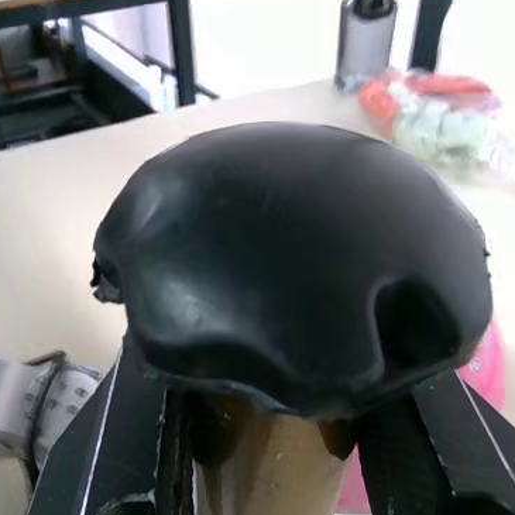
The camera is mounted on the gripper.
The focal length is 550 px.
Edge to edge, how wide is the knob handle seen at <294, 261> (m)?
0.047 meters

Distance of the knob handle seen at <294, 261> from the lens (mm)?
57 millimeters

